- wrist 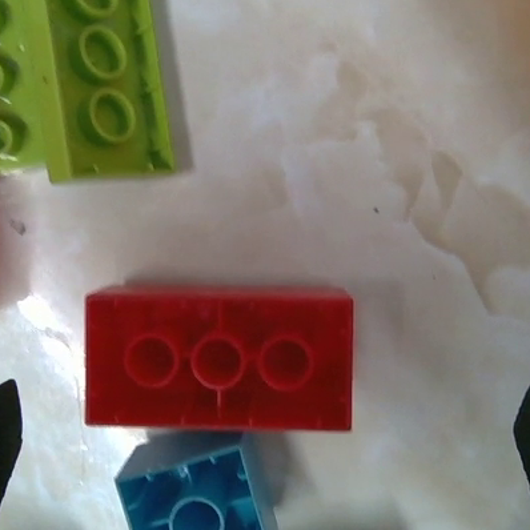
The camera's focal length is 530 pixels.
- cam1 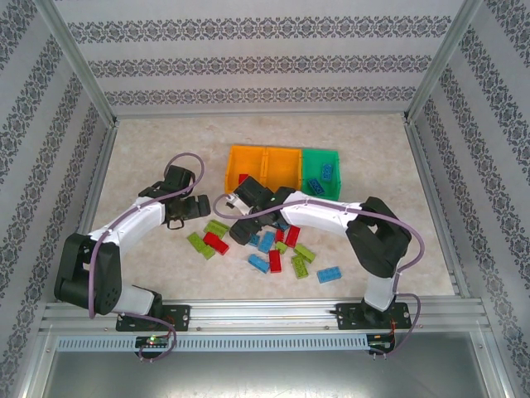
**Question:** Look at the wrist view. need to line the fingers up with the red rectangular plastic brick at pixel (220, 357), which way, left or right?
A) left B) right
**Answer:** A)

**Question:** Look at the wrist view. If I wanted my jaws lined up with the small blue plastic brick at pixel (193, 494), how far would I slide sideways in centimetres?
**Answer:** 1.7 centimeters to the left

